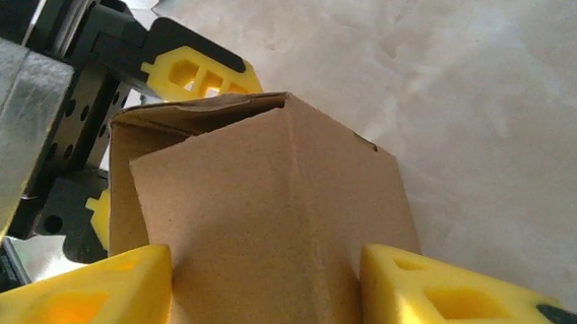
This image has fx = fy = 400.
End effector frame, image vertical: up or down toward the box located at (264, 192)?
up

